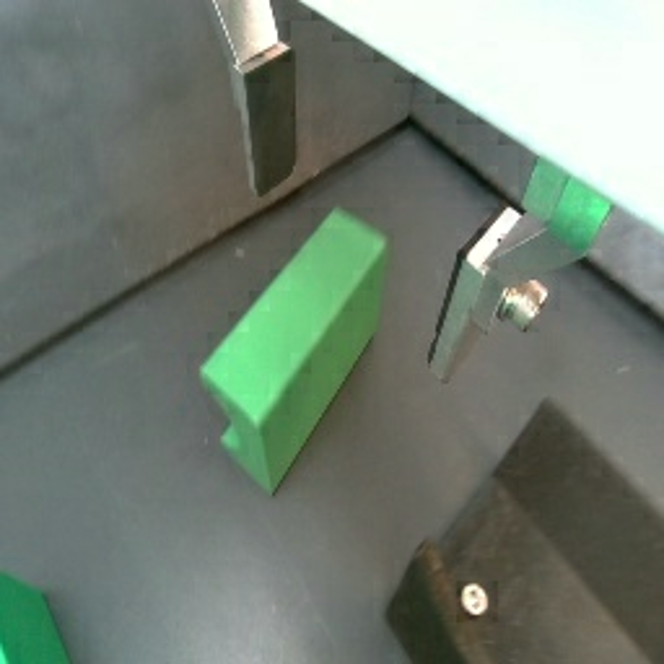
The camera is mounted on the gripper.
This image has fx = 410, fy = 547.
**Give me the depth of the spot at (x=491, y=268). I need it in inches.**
4.3 inches, roughly.

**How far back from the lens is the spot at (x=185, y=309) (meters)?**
0.267 meters.

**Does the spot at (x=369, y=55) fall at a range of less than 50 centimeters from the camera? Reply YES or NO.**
YES.

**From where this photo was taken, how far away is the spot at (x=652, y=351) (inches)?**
About 10.0 inches from the camera.

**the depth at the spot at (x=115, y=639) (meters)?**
Around 0.179 meters.

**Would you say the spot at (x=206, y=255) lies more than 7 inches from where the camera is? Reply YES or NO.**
YES.

